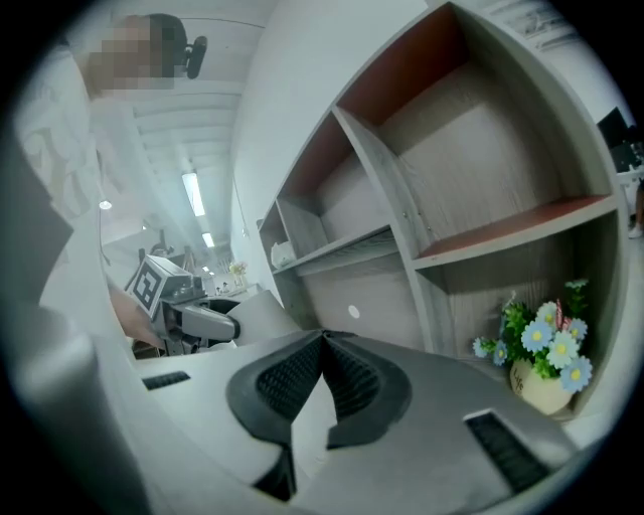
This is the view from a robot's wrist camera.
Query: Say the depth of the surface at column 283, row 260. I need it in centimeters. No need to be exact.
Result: 57
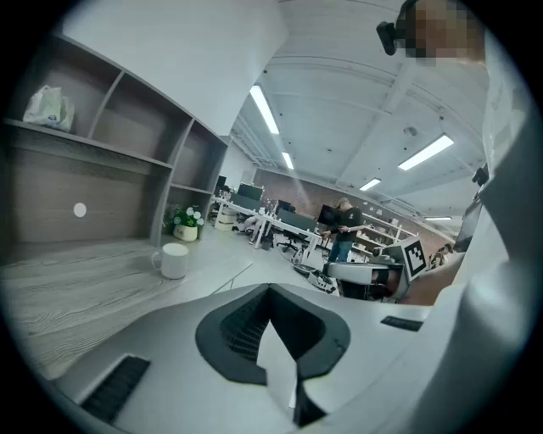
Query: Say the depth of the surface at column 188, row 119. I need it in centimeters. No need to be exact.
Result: 39
